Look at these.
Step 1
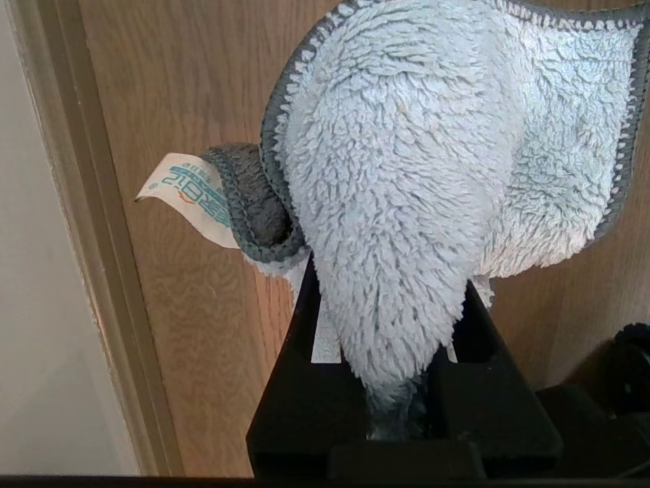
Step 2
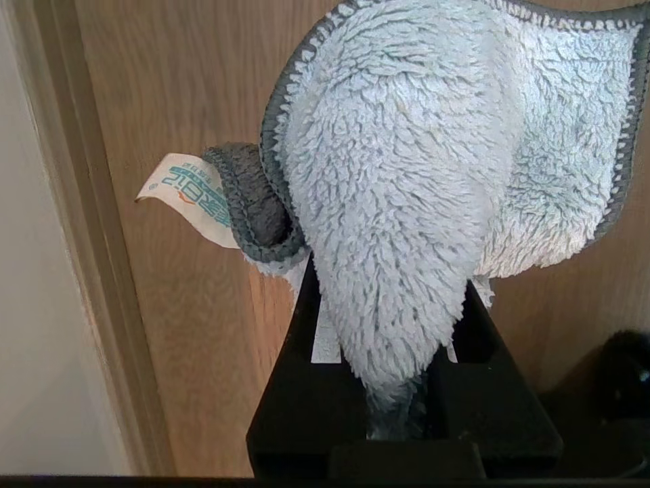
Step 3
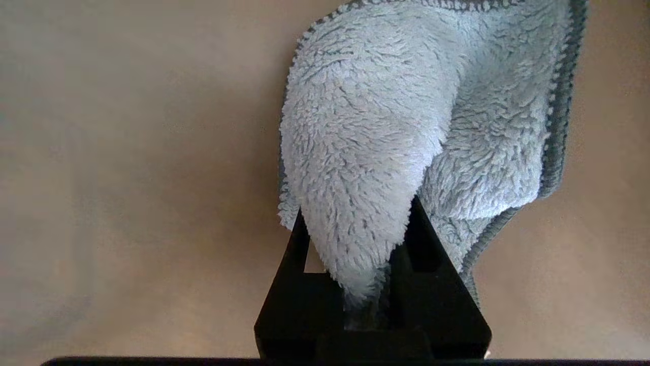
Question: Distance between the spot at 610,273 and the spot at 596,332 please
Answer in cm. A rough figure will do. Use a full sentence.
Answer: The spot at 596,332 lies at a distance from the spot at 610,273 of about 6 cm.

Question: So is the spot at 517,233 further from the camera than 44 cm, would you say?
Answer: No

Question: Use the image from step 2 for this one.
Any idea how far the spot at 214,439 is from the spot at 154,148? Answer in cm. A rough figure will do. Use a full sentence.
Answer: The distance separating the spot at 214,439 and the spot at 154,148 is roughly 36 cm.

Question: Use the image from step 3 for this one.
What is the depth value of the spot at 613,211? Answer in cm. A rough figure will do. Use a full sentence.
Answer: The depth of the spot at 613,211 is 23 cm.

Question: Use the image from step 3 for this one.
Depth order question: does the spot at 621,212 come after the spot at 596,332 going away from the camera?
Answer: No

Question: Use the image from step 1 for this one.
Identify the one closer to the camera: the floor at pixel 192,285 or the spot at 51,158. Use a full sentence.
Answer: Between the floor at pixel 192,285 and the spot at 51,158, the one more in the foreground is the spot at 51,158.

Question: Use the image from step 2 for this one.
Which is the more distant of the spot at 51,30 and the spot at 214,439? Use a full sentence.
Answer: Between the spot at 51,30 and the spot at 214,439, the more distant from the lens is the spot at 214,439.

